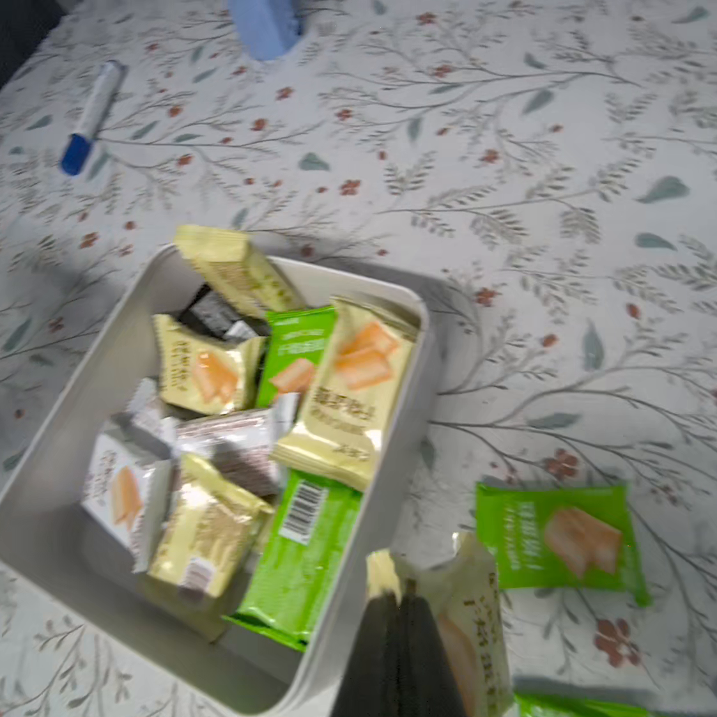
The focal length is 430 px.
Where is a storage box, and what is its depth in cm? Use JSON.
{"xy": [44, 539], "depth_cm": 23.5}
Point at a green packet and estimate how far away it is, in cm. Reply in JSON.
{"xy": [559, 536], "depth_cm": 20.3}
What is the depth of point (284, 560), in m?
0.196
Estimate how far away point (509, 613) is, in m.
0.208
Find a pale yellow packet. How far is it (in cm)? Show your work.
Pixel: (333, 443)
Opposite edges: (318, 474), (381, 307)
Size in the image = sqrt((381 - 318)^2 + (474 - 307)^2) = 178 px
True size: about 8.2 cm
Depth = focal length * true size / size in the image = 430 * 8.2 / 178 = 19.8 cm
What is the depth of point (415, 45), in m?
0.403
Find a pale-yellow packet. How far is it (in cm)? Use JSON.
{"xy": [239, 273], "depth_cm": 23.7}
